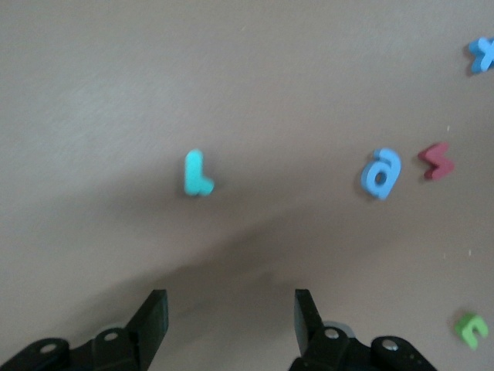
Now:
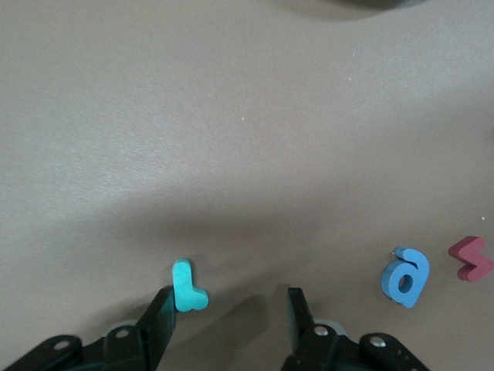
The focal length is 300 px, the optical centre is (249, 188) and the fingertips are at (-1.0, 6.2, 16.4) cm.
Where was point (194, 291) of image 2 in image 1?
[203, 178]
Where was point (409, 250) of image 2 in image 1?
[384, 150]
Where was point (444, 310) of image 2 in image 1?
[412, 203]
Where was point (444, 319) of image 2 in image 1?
[411, 211]
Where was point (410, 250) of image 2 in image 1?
[385, 150]
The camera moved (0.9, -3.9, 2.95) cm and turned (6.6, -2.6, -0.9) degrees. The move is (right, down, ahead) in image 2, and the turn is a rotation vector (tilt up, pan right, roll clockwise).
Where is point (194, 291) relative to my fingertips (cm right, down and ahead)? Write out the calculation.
Match in image 1: (203, 178)
Lens distortion: small
Corrected for the turn = (203, 178) rotated by (-6.6, 2.6, 0.9) degrees = (217, 212)
Shift in y = 212 − 291 = -79 px
Pixels from centre = 212 − 188 = 24 px
Depth = (focal length × move down − pixels from centre × move ahead) ÷ shift = (300 × (-3.9) − 24 × 2.95) ÷ (-79) = (-1170 − 70.8) ÷ (-79) = -1240.8 ÷ (-79) = 15.7 cm
Right of the camera = (x − centre x) × depth ÷ focal length = (194 − 249) × 15.7 ÷ 300 = -2.9 cm
Down from the camera = (y − centre y) × depth ÷ focal length = (291 − 188) × 15.7 ÷ 300 = 5.4 cm
Offset = (right, down, depth) − fingertips = (-2.9, 5.4, 15.7) − (-1.0, 6.2, 16.4) = (-1.9, -0.8, -0.7) cm
If I closed now, would that point be between the fingertips? yes
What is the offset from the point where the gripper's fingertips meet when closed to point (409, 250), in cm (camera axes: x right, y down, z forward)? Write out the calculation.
Match in image 1: (384, 150)
Lens distortion: small
Corrected for the turn = (384, 150) rotated by (-6.6, 2.6, 0.9) degrees = (400, 187)
Shift in y = 187 − 250 = -63 px
Pixels from centre = 187 − 188 = -1 px
Depth = (focal length × move down − pixels from centre × move ahead) ÷ shift = (300 × (-3.9) − (-1) × 2.95) ÷ (-63) = (-1170 − (-2.95)) ÷ (-63) = -1167.05 ÷ (-63) = 18.5 cm
Right of the camera = (x − centre x) × depth ÷ focal length = (409 − 249) × 18.5 ÷ 300 = 9.9 cm
Down from the camera = (y − centre y) × depth ÷ focal length = (250 − 188) × 18.5 ÷ 300 = 3.8 cm
Offset = (right, down, depth) − fingertips = (9.9, 3.8, 18.5) − (-1.0, 6.2, 16.4) = (10.9, -2.4, 2.1) cm
If I closed now, would that point be between the fingertips? no
